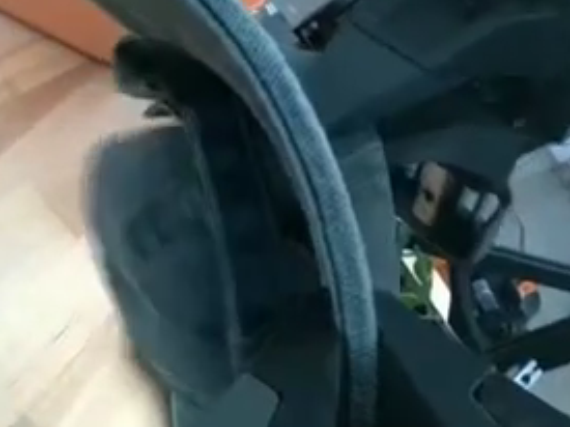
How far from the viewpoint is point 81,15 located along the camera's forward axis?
449 millimetres

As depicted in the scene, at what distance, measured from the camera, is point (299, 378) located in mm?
74

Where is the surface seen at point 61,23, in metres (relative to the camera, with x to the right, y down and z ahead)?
(-0.152, -0.129, 0.454)

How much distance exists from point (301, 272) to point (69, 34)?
15.61 inches

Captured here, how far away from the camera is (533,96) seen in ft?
0.687

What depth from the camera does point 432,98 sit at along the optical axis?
19.5 centimetres

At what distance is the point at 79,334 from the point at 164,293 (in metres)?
0.264

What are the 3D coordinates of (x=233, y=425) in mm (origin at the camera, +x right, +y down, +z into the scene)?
(-5, 20, 64)

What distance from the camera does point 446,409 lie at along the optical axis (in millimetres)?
67

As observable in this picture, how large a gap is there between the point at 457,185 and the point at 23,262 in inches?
9.71

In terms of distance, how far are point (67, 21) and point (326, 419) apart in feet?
1.446

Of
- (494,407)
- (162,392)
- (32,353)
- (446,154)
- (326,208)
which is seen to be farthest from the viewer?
(162,392)

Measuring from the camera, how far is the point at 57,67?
1.529ft

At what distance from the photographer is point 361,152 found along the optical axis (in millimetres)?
171

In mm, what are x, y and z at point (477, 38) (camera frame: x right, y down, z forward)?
(51, -46, 175)

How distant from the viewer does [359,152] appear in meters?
0.171

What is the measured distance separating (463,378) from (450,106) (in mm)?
139

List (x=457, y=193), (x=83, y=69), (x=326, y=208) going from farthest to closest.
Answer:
1. (x=83, y=69)
2. (x=457, y=193)
3. (x=326, y=208)

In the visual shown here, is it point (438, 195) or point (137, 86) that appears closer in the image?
point (137, 86)

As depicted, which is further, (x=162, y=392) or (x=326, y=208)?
(x=162, y=392)

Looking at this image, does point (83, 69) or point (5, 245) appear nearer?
point (5, 245)

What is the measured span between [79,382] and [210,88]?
0.289 meters

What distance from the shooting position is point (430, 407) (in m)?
0.068
